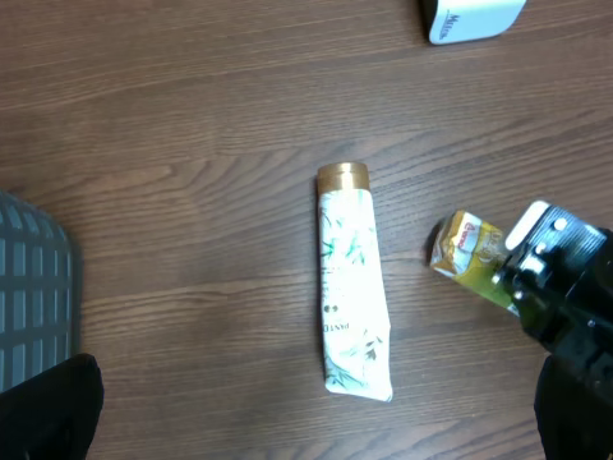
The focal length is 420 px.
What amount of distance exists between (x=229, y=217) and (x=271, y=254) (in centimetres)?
5.5

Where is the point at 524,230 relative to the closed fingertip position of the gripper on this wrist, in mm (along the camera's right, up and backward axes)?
(149, 34, -185)

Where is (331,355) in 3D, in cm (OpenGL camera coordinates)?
(2.1, -10.7, -35.2)

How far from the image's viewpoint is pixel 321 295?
0.397m

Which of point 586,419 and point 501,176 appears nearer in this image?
point 586,419

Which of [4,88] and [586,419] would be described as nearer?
[586,419]

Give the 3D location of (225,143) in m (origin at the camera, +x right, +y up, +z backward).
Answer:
(-0.081, 0.086, -0.416)

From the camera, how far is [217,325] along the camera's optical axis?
39.3cm

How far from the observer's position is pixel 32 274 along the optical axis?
30.1cm

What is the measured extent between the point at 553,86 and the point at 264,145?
30.8cm

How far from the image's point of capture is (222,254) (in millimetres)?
402

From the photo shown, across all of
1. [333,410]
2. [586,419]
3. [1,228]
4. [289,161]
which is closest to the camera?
[586,419]

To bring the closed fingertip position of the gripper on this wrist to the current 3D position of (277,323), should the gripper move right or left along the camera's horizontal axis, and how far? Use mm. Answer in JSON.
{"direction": "left", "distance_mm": 27}

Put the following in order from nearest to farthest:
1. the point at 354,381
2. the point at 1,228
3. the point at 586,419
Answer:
the point at 586,419
the point at 1,228
the point at 354,381

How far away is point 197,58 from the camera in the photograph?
0.428 metres

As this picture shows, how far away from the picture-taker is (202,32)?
0.432 m

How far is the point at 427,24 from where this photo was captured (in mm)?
435

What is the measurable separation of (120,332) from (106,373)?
0.039 meters

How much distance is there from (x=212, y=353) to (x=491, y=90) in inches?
15.15

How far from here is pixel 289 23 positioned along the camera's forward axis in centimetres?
43.5

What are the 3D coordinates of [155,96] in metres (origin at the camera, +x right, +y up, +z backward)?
(-0.153, 0.136, -0.422)

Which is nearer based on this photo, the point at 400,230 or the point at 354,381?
the point at 354,381

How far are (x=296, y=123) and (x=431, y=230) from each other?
0.171 m

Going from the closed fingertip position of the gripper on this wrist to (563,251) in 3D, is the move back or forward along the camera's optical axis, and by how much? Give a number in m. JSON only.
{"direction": "forward", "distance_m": 0.169}

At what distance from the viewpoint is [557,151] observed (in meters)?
0.420

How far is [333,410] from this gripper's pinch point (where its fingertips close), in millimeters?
319

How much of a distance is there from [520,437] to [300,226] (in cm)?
28.6
